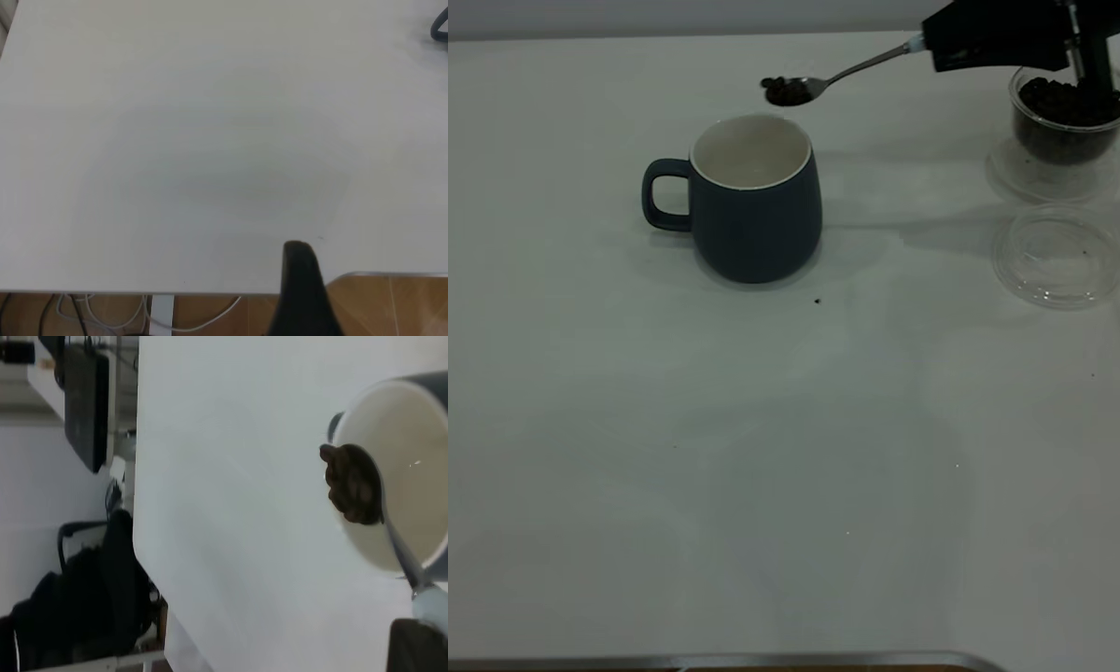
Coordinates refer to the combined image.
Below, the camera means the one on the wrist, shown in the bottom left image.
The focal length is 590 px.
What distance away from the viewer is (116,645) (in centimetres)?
257.2

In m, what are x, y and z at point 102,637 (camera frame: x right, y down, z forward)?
(-0.540, 0.591, 2.637)

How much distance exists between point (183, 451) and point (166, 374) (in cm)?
10.6

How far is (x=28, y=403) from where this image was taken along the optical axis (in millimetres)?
3066

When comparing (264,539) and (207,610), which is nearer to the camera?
(264,539)

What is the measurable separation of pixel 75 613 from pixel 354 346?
8.178 ft

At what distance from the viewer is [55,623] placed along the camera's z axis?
8.840ft

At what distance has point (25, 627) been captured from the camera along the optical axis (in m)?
2.794

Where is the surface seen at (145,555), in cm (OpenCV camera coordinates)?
(-11.2, 7.3, 84.6)

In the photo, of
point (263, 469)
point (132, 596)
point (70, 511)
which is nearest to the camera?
point (263, 469)

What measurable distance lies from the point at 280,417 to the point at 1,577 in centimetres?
305.3

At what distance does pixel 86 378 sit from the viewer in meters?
1.367

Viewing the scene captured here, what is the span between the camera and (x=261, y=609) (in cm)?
53.3

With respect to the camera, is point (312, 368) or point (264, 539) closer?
point (312, 368)

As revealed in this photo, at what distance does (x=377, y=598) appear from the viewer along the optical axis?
1.266ft

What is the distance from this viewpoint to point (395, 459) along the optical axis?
23.8cm

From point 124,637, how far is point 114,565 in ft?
1.025
